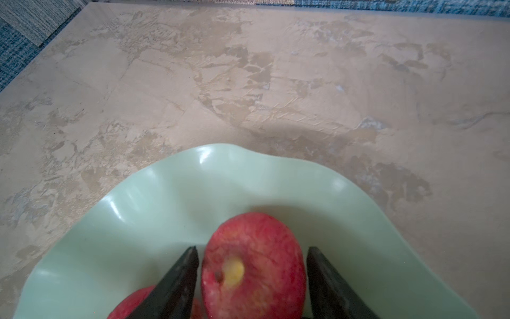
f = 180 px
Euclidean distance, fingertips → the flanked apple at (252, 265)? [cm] 1.8
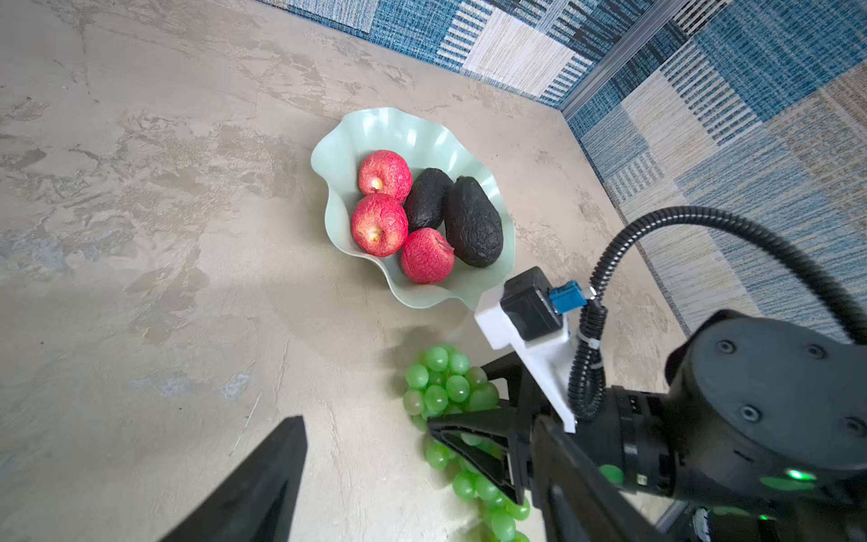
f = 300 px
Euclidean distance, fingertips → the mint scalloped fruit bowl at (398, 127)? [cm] 32.5
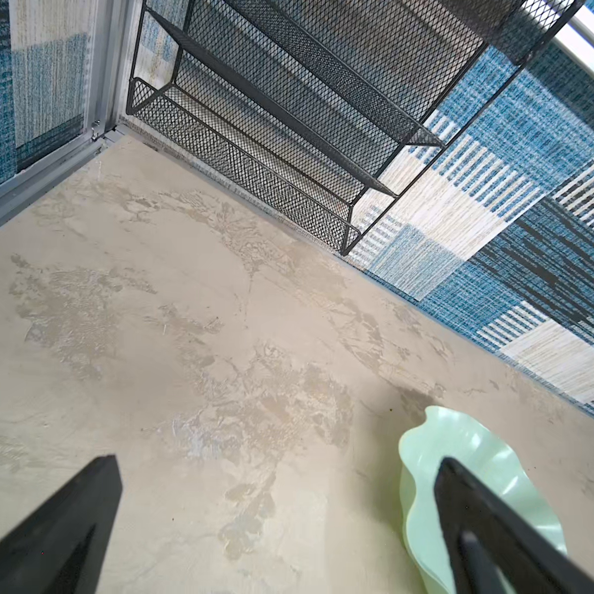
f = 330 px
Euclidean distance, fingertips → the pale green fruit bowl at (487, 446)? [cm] 43.0
